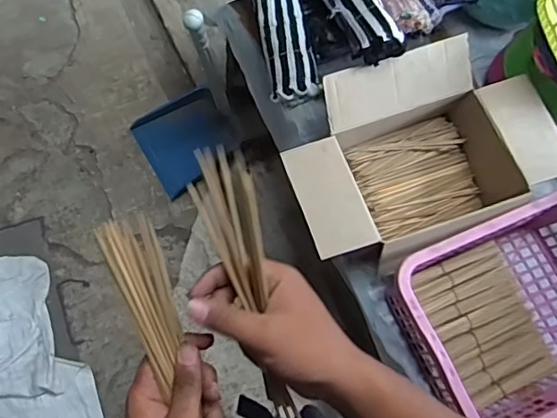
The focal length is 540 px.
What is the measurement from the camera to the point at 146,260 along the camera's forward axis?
0.404 meters

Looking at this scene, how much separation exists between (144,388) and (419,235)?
0.665 m

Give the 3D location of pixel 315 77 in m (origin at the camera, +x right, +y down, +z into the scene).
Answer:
(0.062, -0.238, 0.981)

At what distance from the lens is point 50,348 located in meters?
1.244

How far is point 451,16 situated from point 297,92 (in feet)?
1.660

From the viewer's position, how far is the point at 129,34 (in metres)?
1.598

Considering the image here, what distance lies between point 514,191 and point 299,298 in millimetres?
768

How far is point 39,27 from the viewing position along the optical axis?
59.64 inches

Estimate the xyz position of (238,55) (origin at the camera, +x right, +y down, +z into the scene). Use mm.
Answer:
(-93, -345, 1192)

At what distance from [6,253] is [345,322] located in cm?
89.4

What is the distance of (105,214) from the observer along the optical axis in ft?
4.525

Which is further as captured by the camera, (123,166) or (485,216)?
(123,166)

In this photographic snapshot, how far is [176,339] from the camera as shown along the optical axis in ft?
1.365

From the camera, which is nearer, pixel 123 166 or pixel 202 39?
pixel 202 39

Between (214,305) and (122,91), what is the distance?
1.253 metres

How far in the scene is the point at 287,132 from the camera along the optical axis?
1.136 m

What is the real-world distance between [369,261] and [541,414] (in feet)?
1.126

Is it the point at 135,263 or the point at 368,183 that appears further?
the point at 368,183

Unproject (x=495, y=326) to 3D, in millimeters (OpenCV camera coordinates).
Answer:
(378, 206, 1054)

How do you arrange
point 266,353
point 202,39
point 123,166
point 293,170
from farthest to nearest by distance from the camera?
point 123,166 → point 202,39 → point 293,170 → point 266,353

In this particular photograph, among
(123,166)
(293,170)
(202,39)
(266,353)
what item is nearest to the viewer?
(266,353)

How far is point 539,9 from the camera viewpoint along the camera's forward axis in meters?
0.993

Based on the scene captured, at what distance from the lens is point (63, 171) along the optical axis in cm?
141.2
